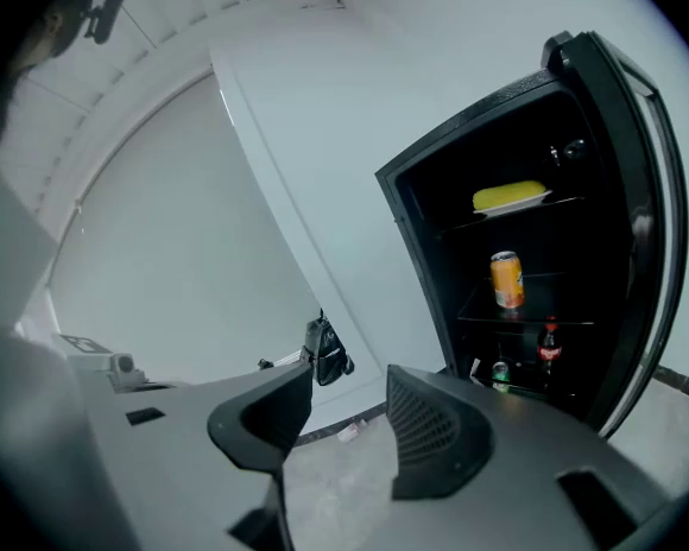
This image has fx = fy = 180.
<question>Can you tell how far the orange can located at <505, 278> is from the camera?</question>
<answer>11.5 inches.</answer>
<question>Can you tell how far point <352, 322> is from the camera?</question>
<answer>31.1 inches.</answer>
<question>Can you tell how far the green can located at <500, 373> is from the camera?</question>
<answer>17.1 inches.</answer>
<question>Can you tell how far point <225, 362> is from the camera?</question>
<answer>37.1 inches.</answer>
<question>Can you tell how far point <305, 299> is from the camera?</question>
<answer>37.9 inches.</answer>
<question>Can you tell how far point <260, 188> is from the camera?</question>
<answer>27.2 inches.</answer>
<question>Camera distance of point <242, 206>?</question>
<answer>34.1 inches.</answer>
